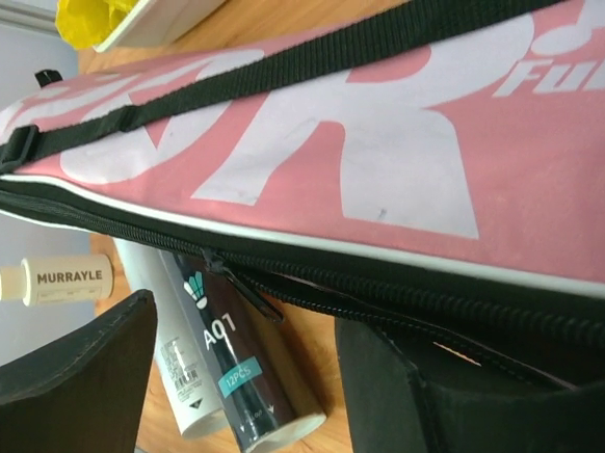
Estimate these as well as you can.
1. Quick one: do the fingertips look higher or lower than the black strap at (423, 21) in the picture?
lower
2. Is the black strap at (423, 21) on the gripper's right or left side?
right
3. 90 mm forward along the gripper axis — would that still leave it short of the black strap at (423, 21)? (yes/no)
no
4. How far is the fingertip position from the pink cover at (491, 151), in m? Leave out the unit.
0.088
